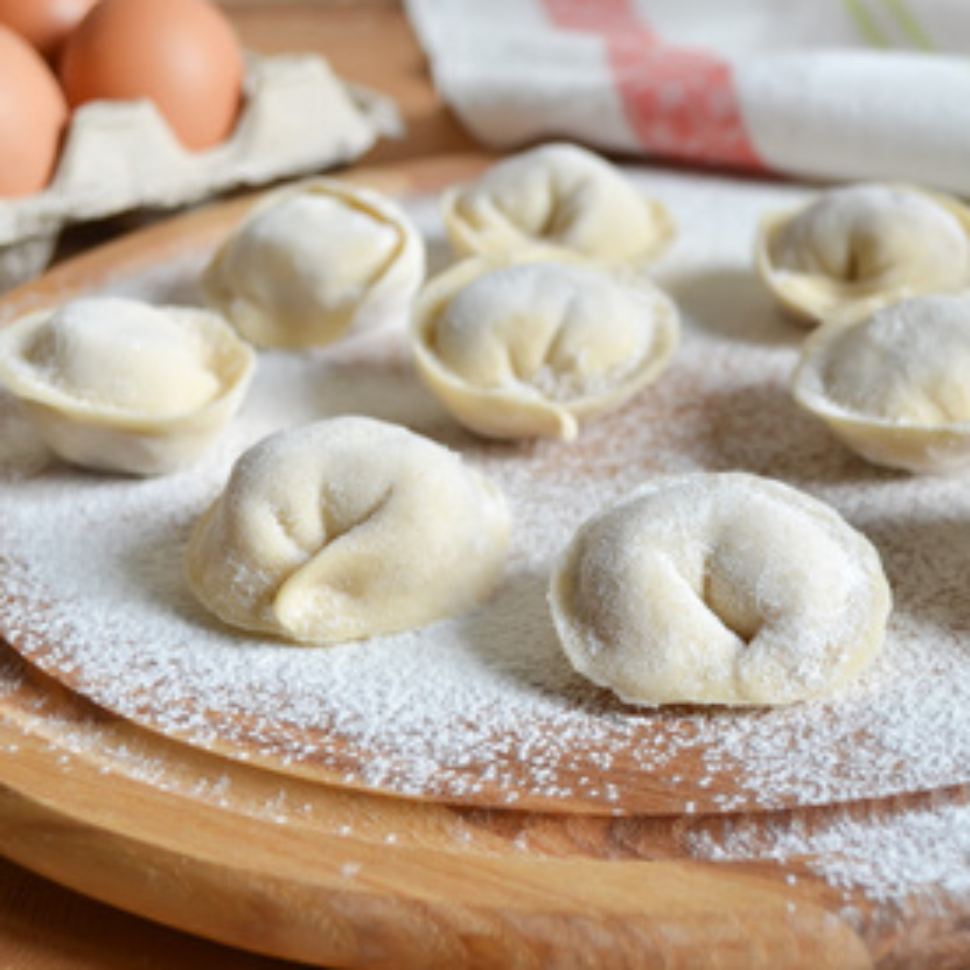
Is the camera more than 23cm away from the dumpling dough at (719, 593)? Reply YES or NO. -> YES
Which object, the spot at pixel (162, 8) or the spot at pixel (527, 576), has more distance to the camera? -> the spot at pixel (162, 8)
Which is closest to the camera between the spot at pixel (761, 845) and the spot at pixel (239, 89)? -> the spot at pixel (761, 845)
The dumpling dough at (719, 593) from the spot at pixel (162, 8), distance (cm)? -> 22.9cm
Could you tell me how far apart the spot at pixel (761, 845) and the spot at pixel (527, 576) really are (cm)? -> 8.2cm
